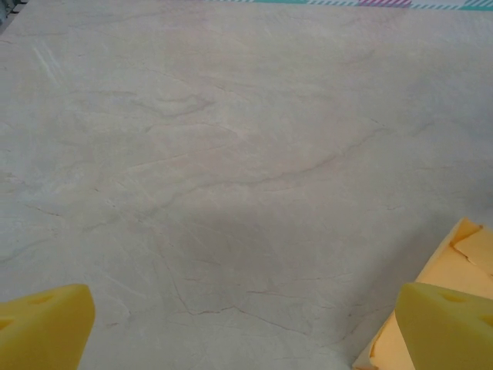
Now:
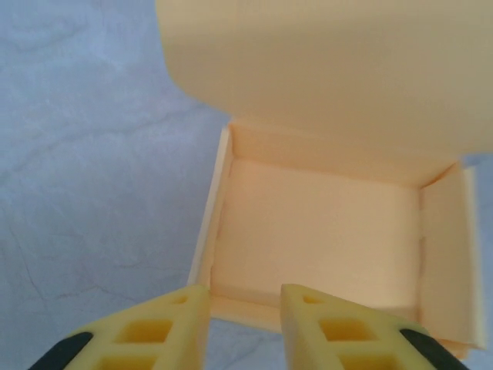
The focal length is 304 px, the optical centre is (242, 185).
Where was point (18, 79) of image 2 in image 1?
[162, 137]
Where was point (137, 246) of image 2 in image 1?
[266, 276]
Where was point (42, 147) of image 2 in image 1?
[183, 190]
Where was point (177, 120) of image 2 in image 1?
[291, 179]
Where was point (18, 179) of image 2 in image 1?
[164, 213]
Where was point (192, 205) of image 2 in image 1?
[308, 247]
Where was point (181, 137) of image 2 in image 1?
[295, 193]
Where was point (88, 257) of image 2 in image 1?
[226, 281]
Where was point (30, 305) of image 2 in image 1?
[179, 317]
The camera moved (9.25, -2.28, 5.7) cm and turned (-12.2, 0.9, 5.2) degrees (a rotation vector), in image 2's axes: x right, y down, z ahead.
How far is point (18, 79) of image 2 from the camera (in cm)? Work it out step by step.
Same point in image 1: (162, 137)
Lens distortion: small
Corrected for the turn = (162, 137) rotated by (12.2, -0.9, -5.2) degrees = (145, 75)
Parallax in x = 145 - 18 = 127 px
Pixels from centre = 145 - 242 = -97 px
Depth = (focal length * move right - pixels from centre * move ahead) / parallax = (304 * 9.25 - (-97) * 5.7) / 127 = (2812 - (-552.9)) / 127 = 3364.9 / 127 = 26.5 cm
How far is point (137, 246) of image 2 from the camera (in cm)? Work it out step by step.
Same point in image 1: (266, 276)
Lens distortion: small
Corrected for the turn = (266, 276) rotated by (12.2, -0.9, -5.2) degrees = (265, 207)
Parallax in x = 265 - 137 = 128 px
Pixels from centre = 265 - 242 = 23 px
Depth = (focal length * move right - pixels from centre * move ahead) / parallax = (304 * 9.25 - 23 * 5.7) / 128 = (2812 - 131.1) / 128 = 2680.9 / 128 = 20.9 cm
